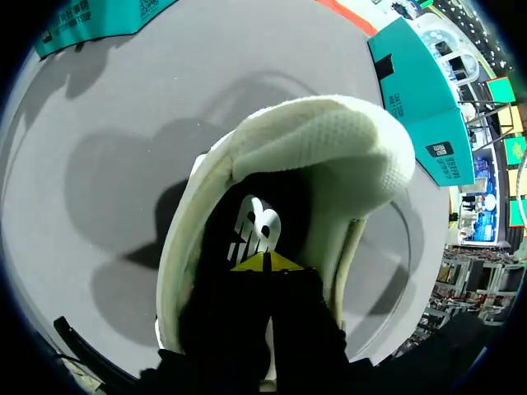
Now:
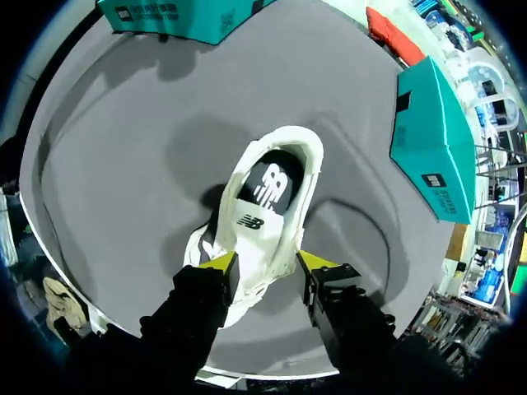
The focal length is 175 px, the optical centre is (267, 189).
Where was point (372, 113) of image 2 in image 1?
[356, 81]
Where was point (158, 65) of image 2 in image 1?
[68, 80]
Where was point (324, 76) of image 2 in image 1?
[287, 41]
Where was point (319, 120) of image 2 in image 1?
[296, 97]
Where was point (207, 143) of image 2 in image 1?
[128, 174]
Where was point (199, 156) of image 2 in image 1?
[121, 199]
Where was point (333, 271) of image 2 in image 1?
on the gripper
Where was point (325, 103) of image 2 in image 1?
[298, 73]
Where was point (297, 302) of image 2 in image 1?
hidden
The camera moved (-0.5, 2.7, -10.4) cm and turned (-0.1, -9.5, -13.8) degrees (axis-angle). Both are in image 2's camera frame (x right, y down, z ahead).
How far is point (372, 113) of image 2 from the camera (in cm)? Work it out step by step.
In image 1: (356, 81)
Lens distortion: too large to triangulate
Estimated depth ≈ 28.8 cm
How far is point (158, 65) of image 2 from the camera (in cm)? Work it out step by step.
In image 1: (68, 80)
Lens distortion: too large to triangulate
Estimated depth ≈ 20.8 cm
